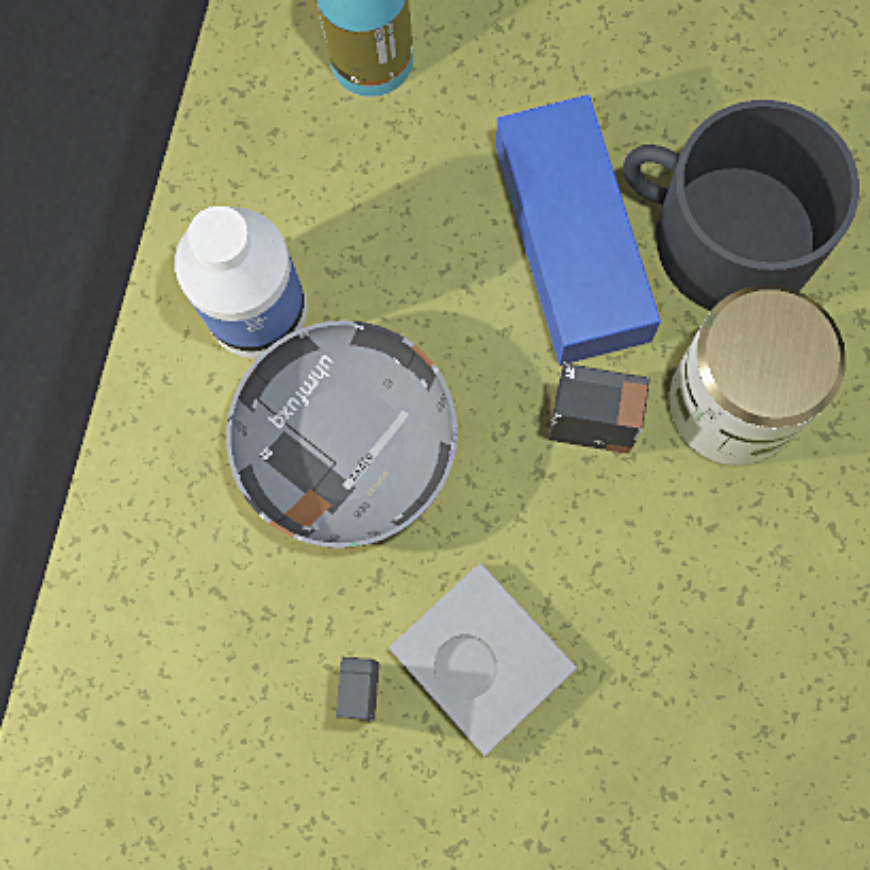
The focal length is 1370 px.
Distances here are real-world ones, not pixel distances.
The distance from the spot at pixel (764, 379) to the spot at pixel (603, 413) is 88 mm.
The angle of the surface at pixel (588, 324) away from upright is 90 degrees.
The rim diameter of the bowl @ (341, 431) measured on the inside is 123 mm.
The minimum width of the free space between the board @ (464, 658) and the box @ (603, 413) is 81 mm.
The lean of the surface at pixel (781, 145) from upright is 0 degrees.
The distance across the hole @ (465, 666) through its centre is 34 mm.
